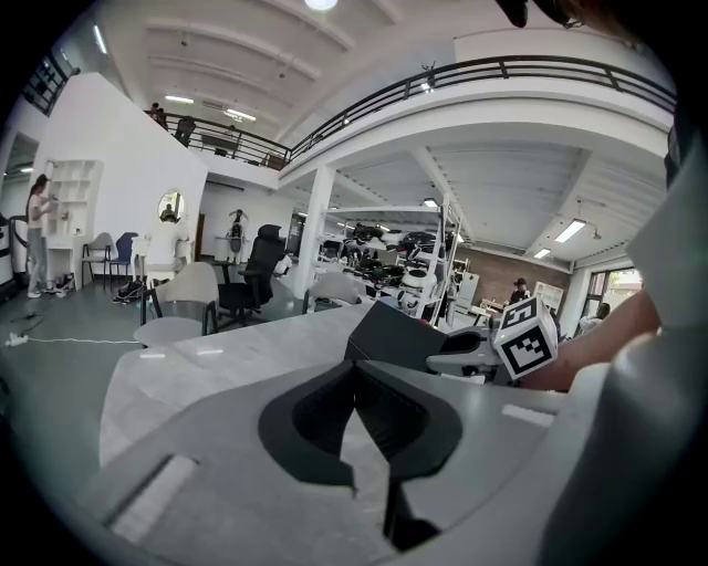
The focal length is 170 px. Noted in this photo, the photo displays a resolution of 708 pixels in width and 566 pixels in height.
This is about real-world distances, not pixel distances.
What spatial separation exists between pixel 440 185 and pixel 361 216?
56.11 inches

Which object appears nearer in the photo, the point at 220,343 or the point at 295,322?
the point at 220,343

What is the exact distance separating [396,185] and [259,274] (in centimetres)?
325.2

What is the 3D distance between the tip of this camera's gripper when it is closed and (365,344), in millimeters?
288

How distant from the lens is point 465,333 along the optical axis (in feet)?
0.847

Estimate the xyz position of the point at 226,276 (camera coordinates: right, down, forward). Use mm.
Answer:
(-1361, -23, 1557)

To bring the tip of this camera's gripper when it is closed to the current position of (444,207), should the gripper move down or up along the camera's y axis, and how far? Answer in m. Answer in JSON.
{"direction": "up", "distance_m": 0.677}

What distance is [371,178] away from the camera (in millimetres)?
3239

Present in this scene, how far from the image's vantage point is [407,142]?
1.501m

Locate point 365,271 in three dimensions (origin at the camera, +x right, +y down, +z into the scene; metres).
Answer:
(0.159, -0.093, 1.996)

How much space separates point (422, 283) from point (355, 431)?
141.9 centimetres

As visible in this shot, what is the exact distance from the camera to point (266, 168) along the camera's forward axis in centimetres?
380.8

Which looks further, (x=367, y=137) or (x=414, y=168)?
(x=414, y=168)

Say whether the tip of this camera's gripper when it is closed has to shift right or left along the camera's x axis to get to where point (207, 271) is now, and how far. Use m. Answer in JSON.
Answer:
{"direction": "left", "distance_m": 0.979}

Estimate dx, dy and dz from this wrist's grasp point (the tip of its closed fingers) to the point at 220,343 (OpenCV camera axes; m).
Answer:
(-0.376, 0.127, 0.270)

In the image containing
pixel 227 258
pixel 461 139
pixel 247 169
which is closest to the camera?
pixel 461 139

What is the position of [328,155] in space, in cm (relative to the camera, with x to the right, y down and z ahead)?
(-40.4, -206.4, 239.4)

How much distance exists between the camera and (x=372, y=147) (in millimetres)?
1763

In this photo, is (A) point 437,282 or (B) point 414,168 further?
(B) point 414,168

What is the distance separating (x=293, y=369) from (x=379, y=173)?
345.9cm

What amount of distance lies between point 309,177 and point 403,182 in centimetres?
196.9

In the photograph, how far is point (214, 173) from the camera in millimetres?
2956

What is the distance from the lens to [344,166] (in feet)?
7.953

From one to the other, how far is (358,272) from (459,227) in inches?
51.07

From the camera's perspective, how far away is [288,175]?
11.899 ft

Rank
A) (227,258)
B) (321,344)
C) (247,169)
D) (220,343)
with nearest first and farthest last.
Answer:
(220,343) → (321,344) → (247,169) → (227,258)

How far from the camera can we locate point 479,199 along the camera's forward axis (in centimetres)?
262.7
